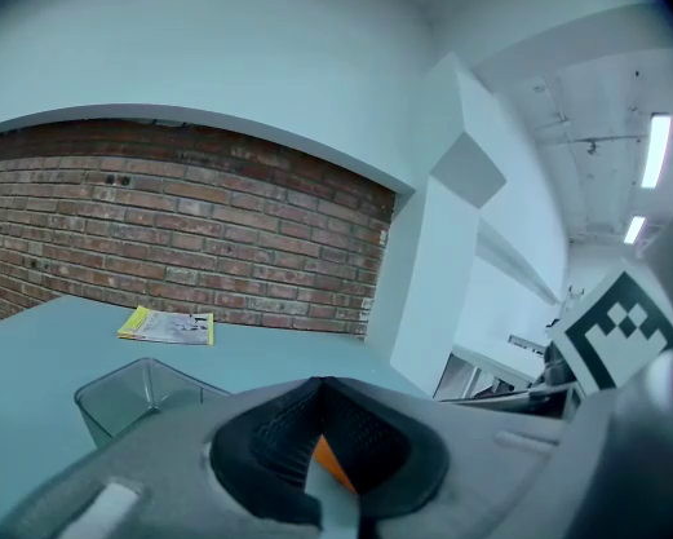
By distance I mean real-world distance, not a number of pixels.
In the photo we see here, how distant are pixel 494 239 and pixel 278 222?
1.47 metres

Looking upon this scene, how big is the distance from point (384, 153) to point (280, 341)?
0.78m

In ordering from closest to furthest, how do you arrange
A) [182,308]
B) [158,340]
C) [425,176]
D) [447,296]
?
1. [158,340]
2. [182,308]
3. [425,176]
4. [447,296]

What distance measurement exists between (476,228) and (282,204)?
0.93m

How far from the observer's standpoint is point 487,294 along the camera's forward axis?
1.36 metres

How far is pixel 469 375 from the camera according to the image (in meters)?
1.37

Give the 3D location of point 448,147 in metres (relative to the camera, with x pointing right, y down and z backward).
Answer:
(0.426, -0.462, -0.632)

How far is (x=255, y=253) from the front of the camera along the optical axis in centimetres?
65.7

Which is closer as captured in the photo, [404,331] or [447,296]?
[404,331]

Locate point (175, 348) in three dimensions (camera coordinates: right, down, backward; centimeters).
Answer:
(-40.5, 19.4, -37.7)

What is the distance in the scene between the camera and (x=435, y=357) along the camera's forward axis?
0.85m

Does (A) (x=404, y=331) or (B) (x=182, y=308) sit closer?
(B) (x=182, y=308)

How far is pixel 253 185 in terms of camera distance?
631mm

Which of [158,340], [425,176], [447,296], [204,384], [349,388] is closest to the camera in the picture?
[349,388]

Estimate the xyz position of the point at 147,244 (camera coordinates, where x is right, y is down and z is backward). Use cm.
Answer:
(-62.8, -9.5, -49.3)

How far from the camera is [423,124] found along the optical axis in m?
0.76

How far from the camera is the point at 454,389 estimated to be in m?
1.30

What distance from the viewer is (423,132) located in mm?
749

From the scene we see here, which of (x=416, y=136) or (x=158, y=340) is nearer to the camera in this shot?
(x=158, y=340)

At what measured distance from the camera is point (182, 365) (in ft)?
1.08

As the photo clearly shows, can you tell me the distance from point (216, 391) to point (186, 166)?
0.70 metres

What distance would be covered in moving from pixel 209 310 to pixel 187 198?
0.40 metres

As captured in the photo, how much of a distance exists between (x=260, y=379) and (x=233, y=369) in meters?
0.07
